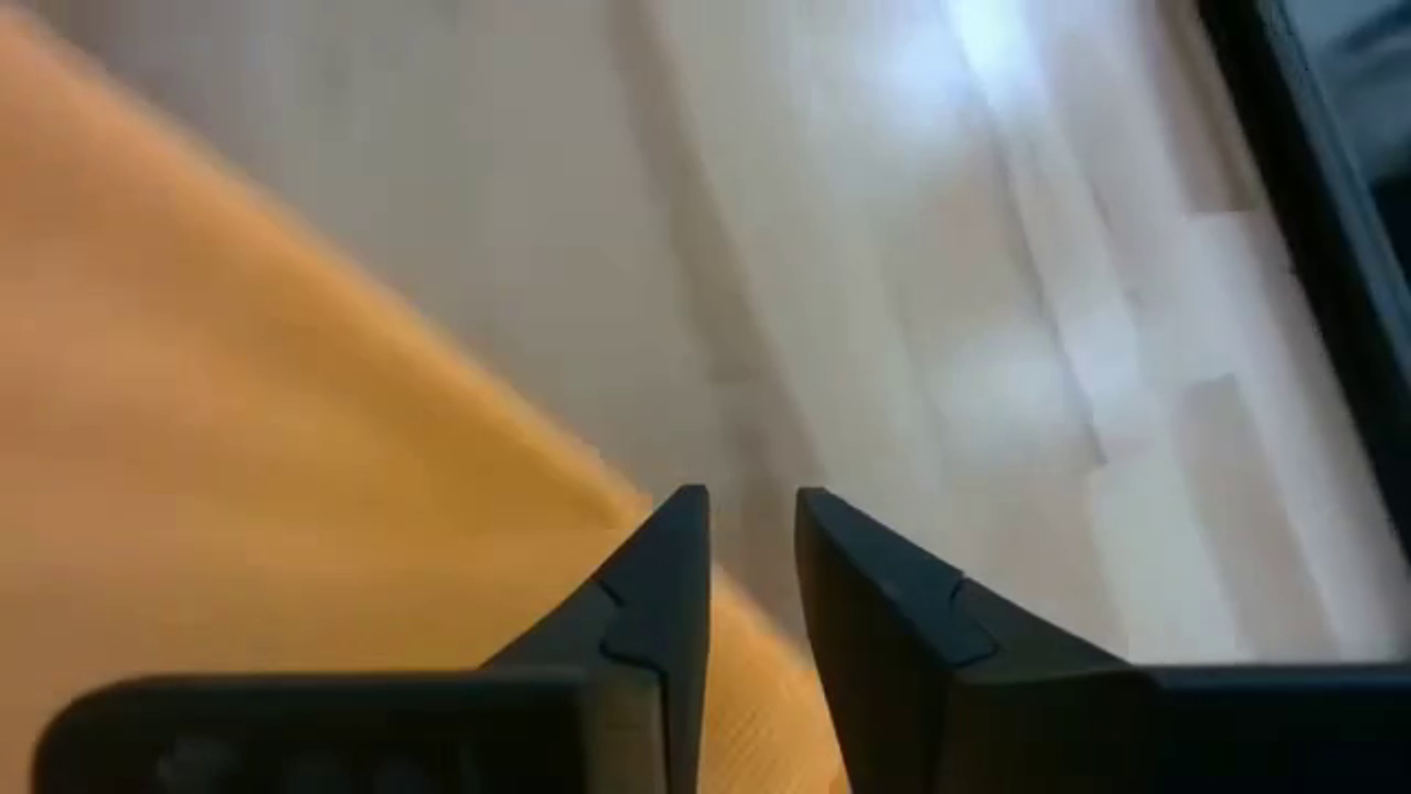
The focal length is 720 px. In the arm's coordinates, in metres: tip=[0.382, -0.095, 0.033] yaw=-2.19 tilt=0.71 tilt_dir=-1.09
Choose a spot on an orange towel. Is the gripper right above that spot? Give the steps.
Orange towel: pixel (296, 503)
Spot straight below the gripper: (675, 536)
Gap right in the image ~ -0.071 m
Gap up in the image ~ 0.003 m
Image right, in the arm's axes = (cos(yaw), sin(yaw)) = (cos(-2.19), sin(-2.19)) = (-0.580, -0.814)
Image up, in the arm's axes = (-sin(yaw), cos(yaw)) = (0.814, -0.580)
Move = gap right * image right + gap up * image up = -0.071 * (-0.580, -0.814) + 0.003 * (0.814, -0.580) = (0.044, 0.056) m
Target = tip + move = (0.382, -0.095) + (0.044, 0.056) = (0.426, -0.039) m
Length of the move = sqrt(0.044**2 + 0.056**2) = 0.071 m
Lined up (within 0.02 m)? 0.071 >= 0.02, so no
